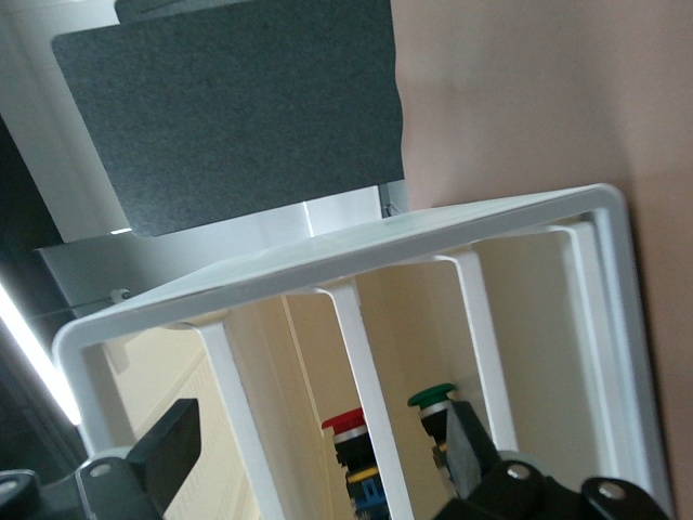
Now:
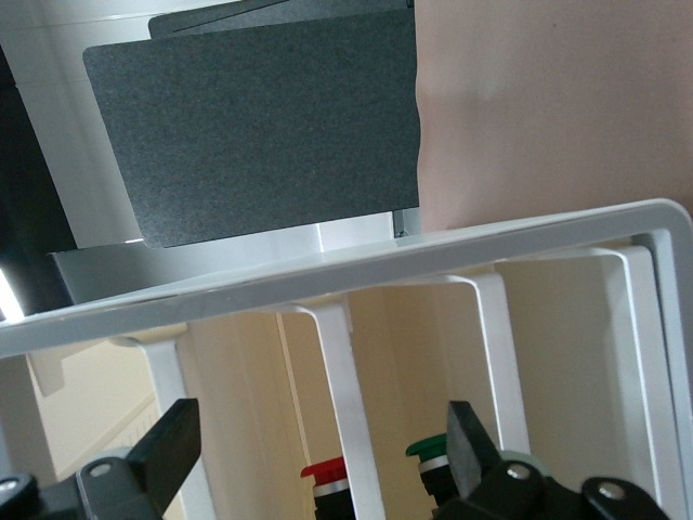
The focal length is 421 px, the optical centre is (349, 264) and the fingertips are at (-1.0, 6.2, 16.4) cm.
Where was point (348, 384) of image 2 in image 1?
[361, 347]
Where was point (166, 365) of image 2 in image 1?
[218, 342]
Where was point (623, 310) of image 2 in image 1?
[575, 276]
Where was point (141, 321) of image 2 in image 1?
[194, 309]
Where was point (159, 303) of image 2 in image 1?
[209, 294]
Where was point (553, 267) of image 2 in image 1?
[519, 241]
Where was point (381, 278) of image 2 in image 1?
[381, 262]
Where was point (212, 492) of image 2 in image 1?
[261, 438]
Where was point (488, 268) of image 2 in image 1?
[466, 247]
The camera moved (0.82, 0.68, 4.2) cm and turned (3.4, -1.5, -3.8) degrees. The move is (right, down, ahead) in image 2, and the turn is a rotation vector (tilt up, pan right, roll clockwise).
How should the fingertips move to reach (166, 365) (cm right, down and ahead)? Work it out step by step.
Match in image 1: (218, 342)
Lens distortion: small
Without the rotation = (218, 342) rotated by (-3.4, 1.5, 3.8) degrees = (223, 359)
Parallax in x = 223 - 166 = 57 px
Pixels from centre = 223 - 349 = -126 px
Depth = (focal length × move right - pixels from centre × move ahead) / parallax = (421 × 0.82 - (-126) × 4.2) / 57 = (345.22 - (-529.2)) / 57 = 874.42 / 57 = 15.3 cm
Right of the camera = (x - centre x) × depth / focal length = (166 - 349) × 15.3 / 421 = -6.7 cm
Down from the camera = (y - centre y) × depth / focal length = (365 - 264) × 15.3 / 421 = 3.7 cm
From the fingertips = (right, down, depth) - fingertips = (-6.7, 3.7, 15.3) - (-1.0, 6.2, 16.4) = (-5.7, -2.5, -1.1) cm
Would closing now pinch that exact spot? no
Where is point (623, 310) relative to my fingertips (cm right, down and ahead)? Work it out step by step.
Match in image 1: (575, 276)
Lens distortion: small
Without the rotation = (575, 276) rotated by (-3.4, 1.5, 3.8) degrees = (588, 317)
Parallax in x = 588 - 623 = -35 px
Pixels from centre = 588 - 349 = 239 px
Depth = (focal length × move right - pixels from centre × move ahead) / parallax = (421 × 0.82 - 239 × 4.2) / (-35) = (345.22 - 1003.8) / (-35) = -658.58 / (-35) = 18.8 cm
Right of the camera = (x - centre x) × depth / focal length = (623 - 349) × 18.8 / 421 = 12.2 cm
Down from the camera = (y - centre y) × depth / focal length = (310 - 264) × 18.8 / 421 = 2.1 cm
From the fingertips = (right, down, depth) - fingertips = (12.2, 2.1, 18.8) - (-1.0, 6.2, 16.4) = (13.2, -4.1, 2.4) cm
Would closing now pinch that exact spot? no
